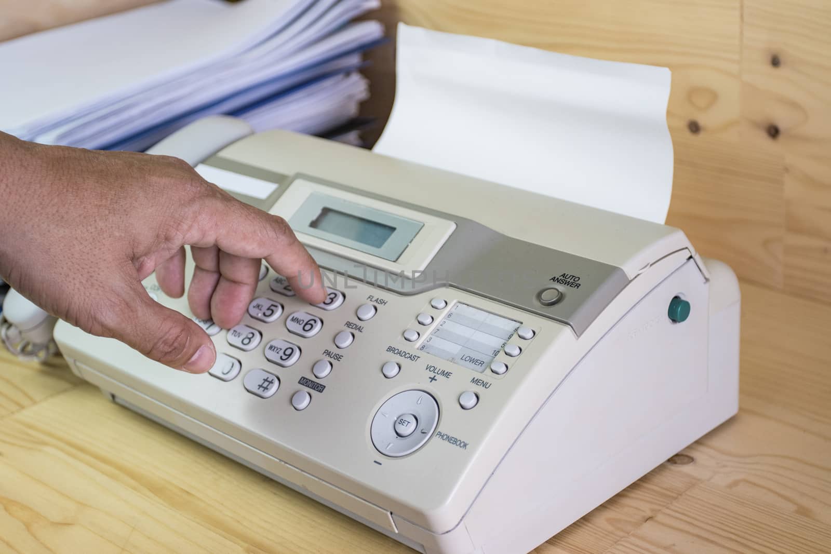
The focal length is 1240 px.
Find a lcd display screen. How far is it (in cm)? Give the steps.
Pixel: (352, 228)
Endpoints: (315, 217), (391, 235)
Size in pixels = sqrt((391 - 315)^2 + (235 - 217)^2) = 78 px
True size ≈ 5.2 cm
Depth = focal length * true size / size in pixels = 1240 * 5.2 / 78 = 82.7 cm
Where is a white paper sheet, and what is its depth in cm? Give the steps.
Pixel: (534, 121)
Endpoints: (397, 84), (671, 156)
Size in pixels = sqrt((671 - 397)^2 + (156 - 84)^2) = 283 px
True size ≈ 19.9 cm
Depth = focal length * true size / size in pixels = 1240 * 19.9 / 283 = 87.2 cm
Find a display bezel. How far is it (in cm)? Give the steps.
Pixel: (358, 212)
Endpoints: (297, 210), (413, 238)
Size in pixels = sqrt((413 - 297)^2 + (238 - 210)^2) = 119 px
True size ≈ 7.9 cm
Depth = focal length * true size / size in pixels = 1240 * 7.9 / 119 = 82.3 cm
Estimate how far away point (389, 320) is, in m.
0.752
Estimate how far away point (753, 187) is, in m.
0.854
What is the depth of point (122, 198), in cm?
71.1
